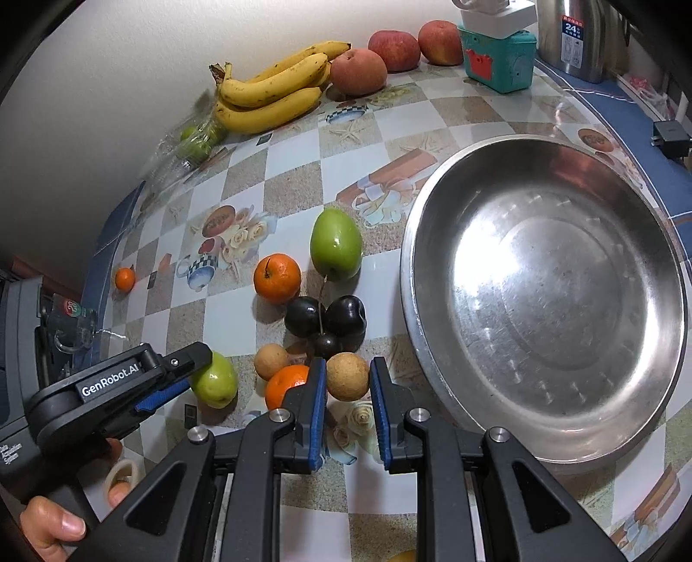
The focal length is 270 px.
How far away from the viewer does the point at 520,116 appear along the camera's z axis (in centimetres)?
18.5

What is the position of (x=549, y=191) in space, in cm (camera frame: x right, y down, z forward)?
(16.7, -8.6, 15.5)

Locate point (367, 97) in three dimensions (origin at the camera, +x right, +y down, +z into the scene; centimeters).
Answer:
(2.9, -25.2, 26.4)

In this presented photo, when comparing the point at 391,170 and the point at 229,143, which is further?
the point at 229,143

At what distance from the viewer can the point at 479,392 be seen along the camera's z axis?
0.132 m

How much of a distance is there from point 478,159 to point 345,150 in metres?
0.134

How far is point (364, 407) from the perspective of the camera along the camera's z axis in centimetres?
16.0

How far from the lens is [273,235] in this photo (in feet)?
0.760

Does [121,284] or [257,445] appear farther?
[121,284]

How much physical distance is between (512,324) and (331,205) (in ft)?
0.559

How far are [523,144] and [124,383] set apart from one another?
293 millimetres

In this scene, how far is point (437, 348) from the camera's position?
0.134 meters

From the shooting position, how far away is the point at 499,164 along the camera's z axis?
0.160 metres

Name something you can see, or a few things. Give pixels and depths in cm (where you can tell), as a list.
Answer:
- green fruit [336,244]: 16.7 cm
- orange [287,384]
- small round brown fruit [347,376]: 12.4 cm
- teal box [497,62]
- steel bowl [414,259]: 14.8 cm

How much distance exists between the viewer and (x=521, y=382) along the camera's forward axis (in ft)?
0.431

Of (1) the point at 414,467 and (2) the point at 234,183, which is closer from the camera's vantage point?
(1) the point at 414,467

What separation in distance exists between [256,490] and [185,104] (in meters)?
0.589

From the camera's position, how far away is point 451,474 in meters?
0.053
